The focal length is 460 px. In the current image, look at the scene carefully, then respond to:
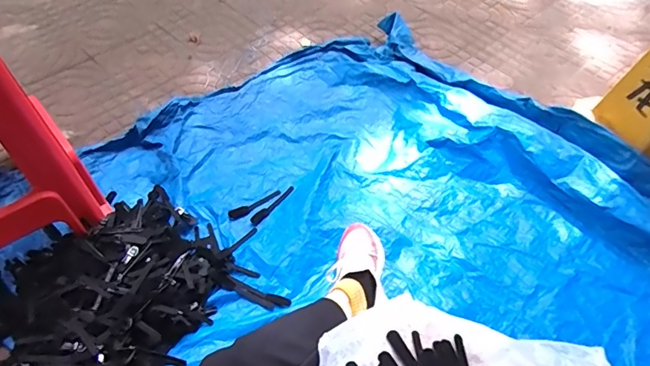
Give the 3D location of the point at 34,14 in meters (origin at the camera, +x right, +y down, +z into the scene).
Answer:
(-0.943, -0.548, 1.420)

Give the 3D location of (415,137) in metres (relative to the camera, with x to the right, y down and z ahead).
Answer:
(0.230, -0.118, 1.242)

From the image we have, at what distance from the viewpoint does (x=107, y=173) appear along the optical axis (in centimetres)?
109.5

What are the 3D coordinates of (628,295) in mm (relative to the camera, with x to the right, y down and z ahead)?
(625, 238, 1025)

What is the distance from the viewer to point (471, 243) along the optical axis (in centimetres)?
106.0

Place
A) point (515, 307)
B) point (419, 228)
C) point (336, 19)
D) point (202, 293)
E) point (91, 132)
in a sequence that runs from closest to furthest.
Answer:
point (202, 293) → point (515, 307) → point (419, 228) → point (91, 132) → point (336, 19)

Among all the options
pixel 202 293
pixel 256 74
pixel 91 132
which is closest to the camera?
pixel 202 293

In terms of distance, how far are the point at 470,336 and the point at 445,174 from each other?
618mm

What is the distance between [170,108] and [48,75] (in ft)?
1.610

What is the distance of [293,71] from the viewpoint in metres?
1.431

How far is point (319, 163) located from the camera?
46.15 inches

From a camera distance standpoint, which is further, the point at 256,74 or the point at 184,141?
the point at 256,74

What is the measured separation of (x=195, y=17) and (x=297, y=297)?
3.645ft

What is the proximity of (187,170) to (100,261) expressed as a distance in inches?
13.91

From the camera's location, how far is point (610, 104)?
1.283 meters

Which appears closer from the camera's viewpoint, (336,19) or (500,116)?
(500,116)

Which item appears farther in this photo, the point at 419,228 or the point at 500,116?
the point at 500,116

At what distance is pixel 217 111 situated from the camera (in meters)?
1.257

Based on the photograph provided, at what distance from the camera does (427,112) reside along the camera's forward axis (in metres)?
1.297

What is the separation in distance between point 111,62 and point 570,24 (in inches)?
62.32

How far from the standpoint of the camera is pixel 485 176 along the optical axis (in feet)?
3.937

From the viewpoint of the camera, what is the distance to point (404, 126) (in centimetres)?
127.2

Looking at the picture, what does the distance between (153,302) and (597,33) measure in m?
1.707
